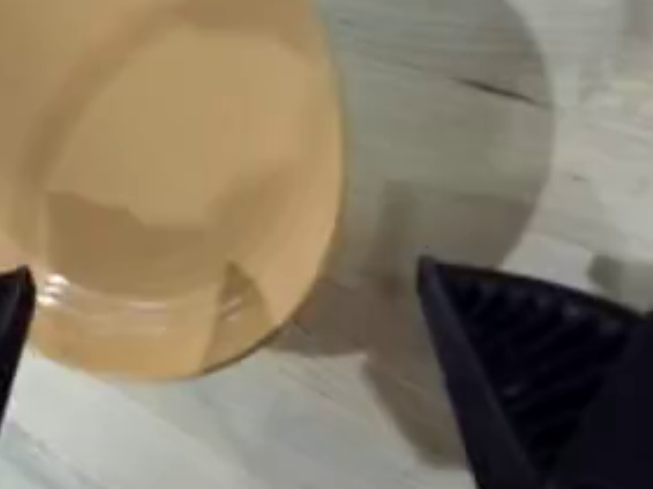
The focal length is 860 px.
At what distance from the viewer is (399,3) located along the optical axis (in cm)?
35.2

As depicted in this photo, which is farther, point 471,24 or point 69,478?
point 69,478

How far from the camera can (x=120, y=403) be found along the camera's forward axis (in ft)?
1.333

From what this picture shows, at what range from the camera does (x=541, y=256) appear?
0.322m

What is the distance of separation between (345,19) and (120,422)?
21.4cm

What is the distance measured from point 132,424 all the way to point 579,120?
0.784 feet

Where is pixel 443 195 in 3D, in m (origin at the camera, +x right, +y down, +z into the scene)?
(0.044, -0.019, 0.340)

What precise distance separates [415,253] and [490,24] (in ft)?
0.304

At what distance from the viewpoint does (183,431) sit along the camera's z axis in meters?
0.389

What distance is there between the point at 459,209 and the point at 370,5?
0.309 ft

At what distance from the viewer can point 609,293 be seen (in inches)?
12.29

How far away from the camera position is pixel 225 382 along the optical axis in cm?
38.0

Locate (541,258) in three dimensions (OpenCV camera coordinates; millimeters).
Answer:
(76, 5, 322)

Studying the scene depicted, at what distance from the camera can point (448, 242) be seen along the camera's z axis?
0.338m

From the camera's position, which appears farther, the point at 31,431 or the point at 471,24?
the point at 31,431

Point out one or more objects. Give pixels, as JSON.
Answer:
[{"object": "plate", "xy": [92, 76]}]

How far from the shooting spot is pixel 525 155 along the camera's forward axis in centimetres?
32.7
